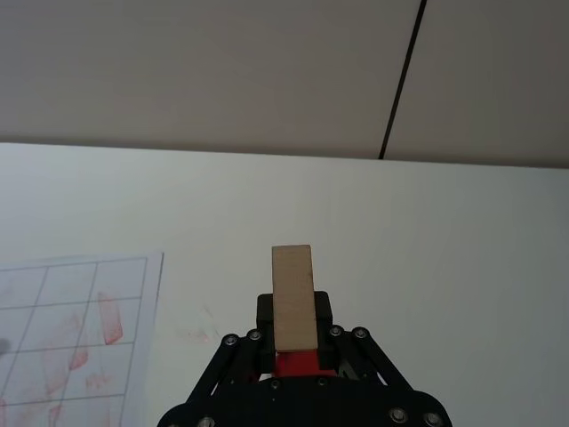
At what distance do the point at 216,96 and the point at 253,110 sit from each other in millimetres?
34

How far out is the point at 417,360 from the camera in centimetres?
23.4

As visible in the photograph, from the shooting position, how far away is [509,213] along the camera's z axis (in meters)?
0.30

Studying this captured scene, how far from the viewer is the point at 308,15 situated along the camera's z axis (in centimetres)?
24.3

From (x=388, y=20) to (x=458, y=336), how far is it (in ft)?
0.74

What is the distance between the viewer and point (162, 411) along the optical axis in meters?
0.22

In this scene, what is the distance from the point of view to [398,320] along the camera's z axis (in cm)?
25.1

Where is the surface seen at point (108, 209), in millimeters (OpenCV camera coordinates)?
(-153, -4, 306)

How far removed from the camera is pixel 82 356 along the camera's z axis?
0.24m

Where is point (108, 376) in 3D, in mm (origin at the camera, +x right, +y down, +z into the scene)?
(-116, 108, 231)

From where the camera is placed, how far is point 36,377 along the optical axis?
0.23 metres

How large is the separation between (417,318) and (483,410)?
0.07 meters

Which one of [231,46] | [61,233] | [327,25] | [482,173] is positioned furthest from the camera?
[482,173]

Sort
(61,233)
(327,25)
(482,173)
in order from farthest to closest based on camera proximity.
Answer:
(482,173) > (61,233) > (327,25)

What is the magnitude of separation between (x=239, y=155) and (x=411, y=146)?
16.3cm

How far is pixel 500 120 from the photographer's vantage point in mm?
292

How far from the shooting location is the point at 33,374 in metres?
0.23

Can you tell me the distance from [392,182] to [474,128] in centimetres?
8.2

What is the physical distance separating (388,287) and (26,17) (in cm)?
34.4

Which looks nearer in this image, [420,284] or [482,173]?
[420,284]

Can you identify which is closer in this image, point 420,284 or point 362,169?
point 420,284

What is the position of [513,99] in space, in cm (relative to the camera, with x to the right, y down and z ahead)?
(18.3, -9.1, 27.5)

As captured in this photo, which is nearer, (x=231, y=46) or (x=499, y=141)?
(x=231, y=46)
